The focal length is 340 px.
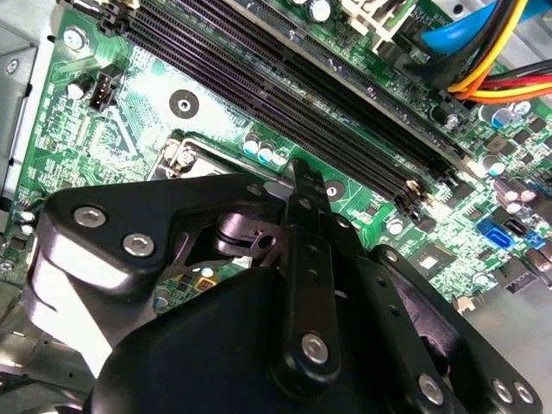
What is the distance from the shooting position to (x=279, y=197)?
0.129 meters

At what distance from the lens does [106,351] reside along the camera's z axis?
0.211 ft

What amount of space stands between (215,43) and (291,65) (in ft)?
0.092

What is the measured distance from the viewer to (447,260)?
18.3cm

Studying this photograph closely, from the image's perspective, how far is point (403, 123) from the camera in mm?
106

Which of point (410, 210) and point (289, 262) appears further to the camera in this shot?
point (410, 210)

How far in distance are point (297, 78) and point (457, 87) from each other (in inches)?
2.12

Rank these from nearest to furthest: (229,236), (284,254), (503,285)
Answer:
(284,254) < (229,236) < (503,285)

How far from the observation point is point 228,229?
0.113m

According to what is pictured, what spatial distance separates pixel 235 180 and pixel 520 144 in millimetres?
123

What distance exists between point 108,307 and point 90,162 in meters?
0.103

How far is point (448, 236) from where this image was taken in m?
0.174

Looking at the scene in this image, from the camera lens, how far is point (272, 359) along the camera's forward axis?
0.064 m

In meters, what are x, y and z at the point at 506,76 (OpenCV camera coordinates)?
(0.067, -0.037, 0.098)

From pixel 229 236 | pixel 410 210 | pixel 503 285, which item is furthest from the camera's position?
pixel 503 285

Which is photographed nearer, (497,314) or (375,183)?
(375,183)

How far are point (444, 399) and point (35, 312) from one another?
0.297 ft

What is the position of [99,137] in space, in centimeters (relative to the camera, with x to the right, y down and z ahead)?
(-7.5, -2.8, 14.4)

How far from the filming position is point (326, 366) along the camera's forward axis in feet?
0.204

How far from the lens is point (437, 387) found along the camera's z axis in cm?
6.8

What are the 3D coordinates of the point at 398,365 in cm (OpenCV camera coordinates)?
(2.5, 3.3, 7.0)

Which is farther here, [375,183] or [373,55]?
[375,183]

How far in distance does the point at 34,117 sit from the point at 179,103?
6.1 cm
